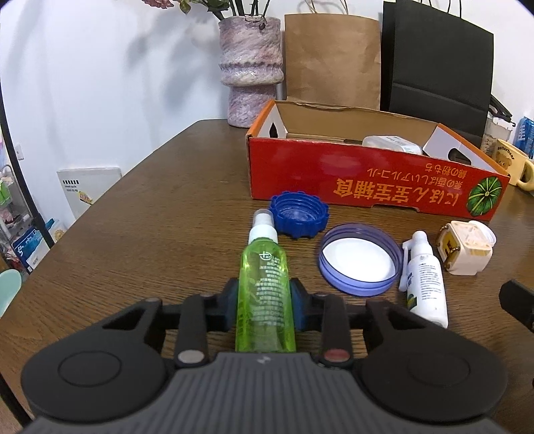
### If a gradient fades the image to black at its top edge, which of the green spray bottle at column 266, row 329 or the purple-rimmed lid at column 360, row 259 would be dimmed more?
the purple-rimmed lid

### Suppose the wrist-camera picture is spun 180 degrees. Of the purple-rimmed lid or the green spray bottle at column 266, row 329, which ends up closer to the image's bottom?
the purple-rimmed lid

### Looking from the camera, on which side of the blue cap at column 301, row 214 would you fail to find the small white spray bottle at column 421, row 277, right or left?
left

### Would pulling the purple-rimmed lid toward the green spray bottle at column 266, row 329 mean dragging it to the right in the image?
no

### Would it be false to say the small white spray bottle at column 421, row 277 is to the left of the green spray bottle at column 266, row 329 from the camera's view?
yes

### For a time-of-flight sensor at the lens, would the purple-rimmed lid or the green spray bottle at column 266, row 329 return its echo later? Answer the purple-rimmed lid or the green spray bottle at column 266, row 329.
the purple-rimmed lid

